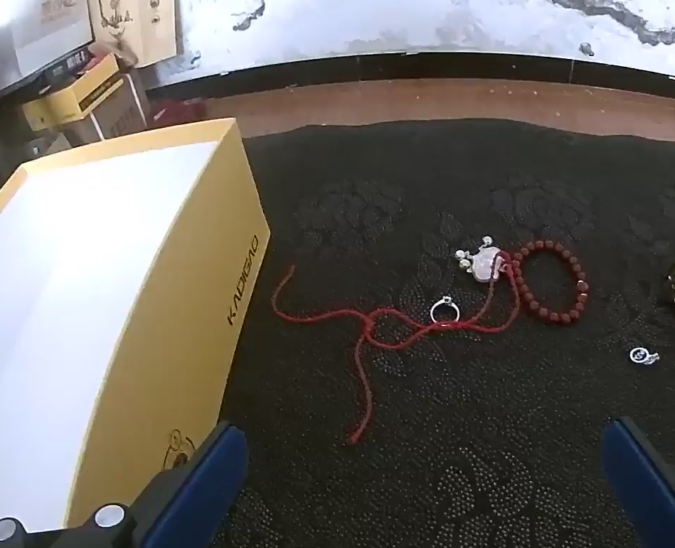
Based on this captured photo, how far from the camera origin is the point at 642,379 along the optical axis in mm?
237

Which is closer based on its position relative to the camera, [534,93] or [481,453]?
[481,453]

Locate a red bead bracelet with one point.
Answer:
(552, 284)

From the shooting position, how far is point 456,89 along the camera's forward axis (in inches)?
54.50

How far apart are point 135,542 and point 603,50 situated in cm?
176.4

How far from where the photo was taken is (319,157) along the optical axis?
0.44 m

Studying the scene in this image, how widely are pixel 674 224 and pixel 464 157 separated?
22.0 cm

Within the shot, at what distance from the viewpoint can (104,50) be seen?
3.789ft

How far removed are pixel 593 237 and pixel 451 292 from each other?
0.14 m

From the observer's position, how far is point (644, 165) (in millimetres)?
380

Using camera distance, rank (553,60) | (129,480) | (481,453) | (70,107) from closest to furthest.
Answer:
(129,480) → (481,453) → (70,107) → (553,60)

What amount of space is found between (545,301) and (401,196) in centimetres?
16.0

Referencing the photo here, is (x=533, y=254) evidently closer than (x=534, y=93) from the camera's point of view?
Yes

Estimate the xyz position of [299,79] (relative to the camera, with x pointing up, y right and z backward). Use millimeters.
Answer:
(720, -165, -1512)

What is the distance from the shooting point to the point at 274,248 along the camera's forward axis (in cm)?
36.7

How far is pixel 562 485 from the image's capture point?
20.7 cm

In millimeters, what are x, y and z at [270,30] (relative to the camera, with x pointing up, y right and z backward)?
(862, -272, -1382)

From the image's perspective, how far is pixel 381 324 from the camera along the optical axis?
0.30m
